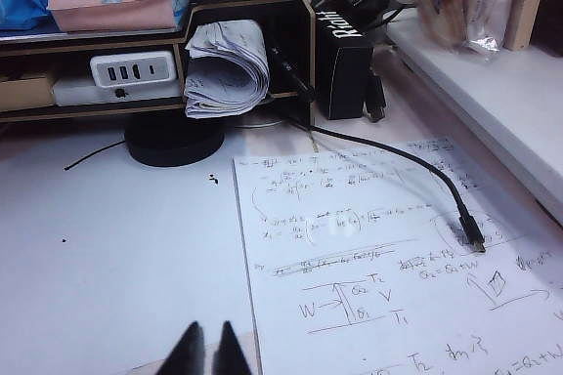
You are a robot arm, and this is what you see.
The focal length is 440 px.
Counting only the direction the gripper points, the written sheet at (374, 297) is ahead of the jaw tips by 13.1 cm.
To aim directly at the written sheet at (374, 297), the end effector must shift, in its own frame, down.
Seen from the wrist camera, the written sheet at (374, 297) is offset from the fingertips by 8.1 cm to the right.
